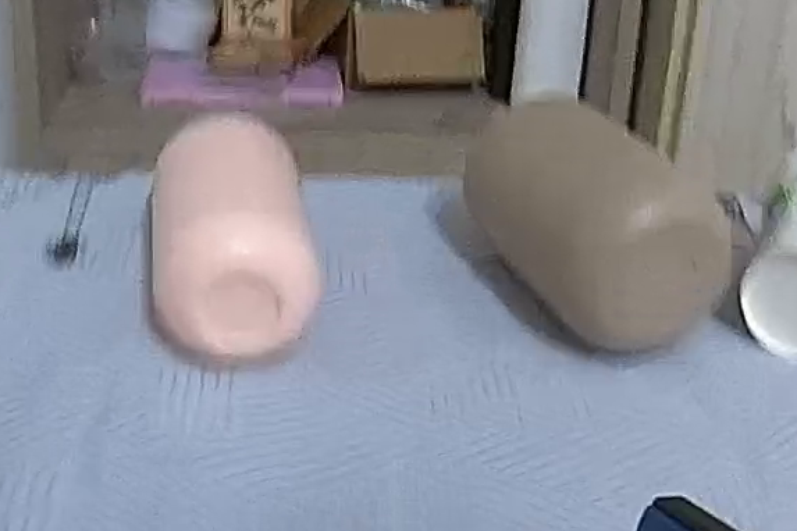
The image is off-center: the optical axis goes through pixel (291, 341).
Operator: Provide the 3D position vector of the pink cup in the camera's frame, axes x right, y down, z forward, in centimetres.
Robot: (-1.9, 0.6, 35.9)
